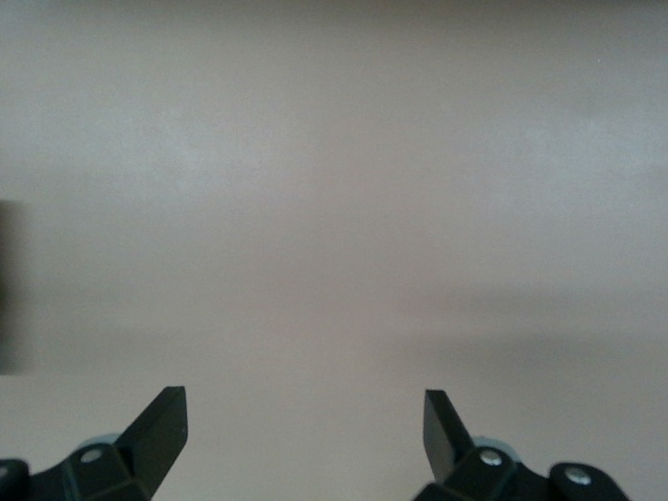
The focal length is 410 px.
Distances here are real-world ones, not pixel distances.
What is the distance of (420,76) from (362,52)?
0.266 feet

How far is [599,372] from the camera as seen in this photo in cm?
56.0

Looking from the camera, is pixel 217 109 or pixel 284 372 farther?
pixel 284 372

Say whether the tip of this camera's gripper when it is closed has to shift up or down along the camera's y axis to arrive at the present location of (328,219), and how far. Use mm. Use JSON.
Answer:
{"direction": "up", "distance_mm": 104}

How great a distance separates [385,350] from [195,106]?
0.42 metres

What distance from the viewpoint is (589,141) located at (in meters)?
0.53

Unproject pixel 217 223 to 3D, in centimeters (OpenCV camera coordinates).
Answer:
(-16.3, -3.9, 55.2)

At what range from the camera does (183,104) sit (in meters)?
0.54

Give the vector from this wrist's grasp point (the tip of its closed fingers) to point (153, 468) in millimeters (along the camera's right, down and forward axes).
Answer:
(-45, 7, -41)

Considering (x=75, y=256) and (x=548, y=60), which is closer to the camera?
(x=548, y=60)

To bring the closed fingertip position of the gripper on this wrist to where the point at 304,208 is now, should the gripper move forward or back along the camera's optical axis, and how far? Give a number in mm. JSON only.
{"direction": "forward", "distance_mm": 383}

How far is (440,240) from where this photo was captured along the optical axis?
0.55 meters

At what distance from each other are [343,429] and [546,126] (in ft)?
1.64

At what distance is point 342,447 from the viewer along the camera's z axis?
0.58 metres

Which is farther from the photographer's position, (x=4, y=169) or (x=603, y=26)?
(x=4, y=169)

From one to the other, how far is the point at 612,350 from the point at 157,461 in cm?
61.9

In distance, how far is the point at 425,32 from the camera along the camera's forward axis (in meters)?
0.52

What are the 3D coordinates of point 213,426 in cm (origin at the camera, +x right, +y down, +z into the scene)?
(-17.9, 25.3, 58.2)

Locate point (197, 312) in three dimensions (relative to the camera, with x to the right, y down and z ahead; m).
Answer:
(-0.195, 0.085, 0.565)

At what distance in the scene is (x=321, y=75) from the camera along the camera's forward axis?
52.8cm

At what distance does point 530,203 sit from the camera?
21.20 inches

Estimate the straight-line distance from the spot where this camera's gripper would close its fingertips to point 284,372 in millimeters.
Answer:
427

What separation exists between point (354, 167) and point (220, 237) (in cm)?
20.5

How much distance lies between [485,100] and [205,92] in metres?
0.37

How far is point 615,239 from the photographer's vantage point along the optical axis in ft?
1.77
